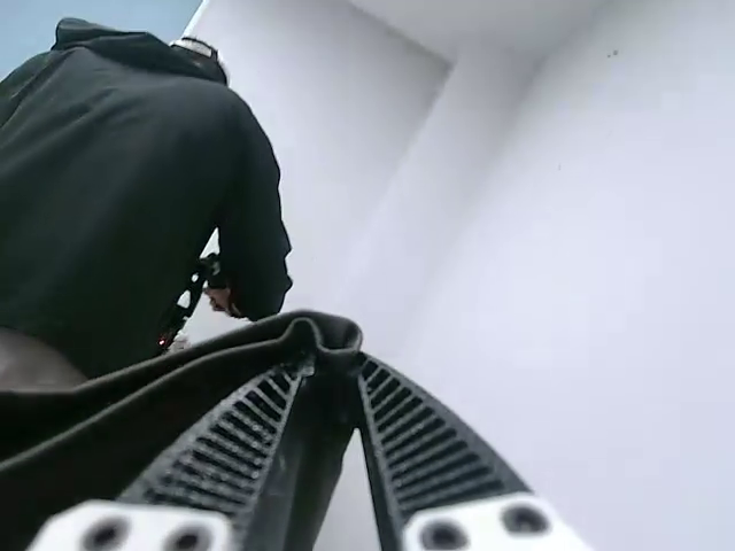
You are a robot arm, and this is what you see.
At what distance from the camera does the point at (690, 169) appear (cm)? 70.9 centimetres
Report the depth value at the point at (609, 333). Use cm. 69.3 centimetres
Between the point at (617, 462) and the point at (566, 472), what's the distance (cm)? 7.4 centimetres
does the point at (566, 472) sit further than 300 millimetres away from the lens yes
